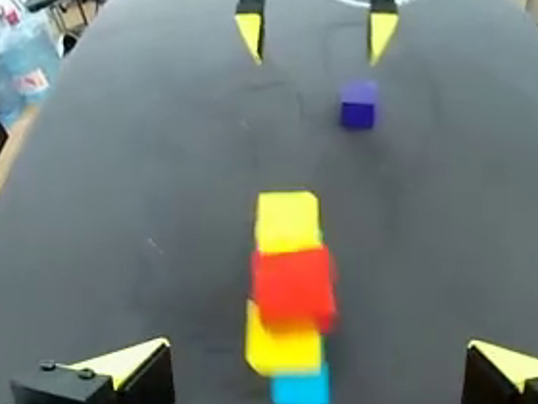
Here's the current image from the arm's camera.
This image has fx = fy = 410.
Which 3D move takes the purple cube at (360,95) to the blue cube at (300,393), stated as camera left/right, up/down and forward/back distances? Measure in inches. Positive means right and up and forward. [-1.9, -8.0, -5.5]
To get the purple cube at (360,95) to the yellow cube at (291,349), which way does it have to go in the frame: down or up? down
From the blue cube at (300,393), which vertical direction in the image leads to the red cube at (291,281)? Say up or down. up
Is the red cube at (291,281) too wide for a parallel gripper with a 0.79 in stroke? Yes.
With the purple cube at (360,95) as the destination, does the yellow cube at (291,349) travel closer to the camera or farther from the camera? farther
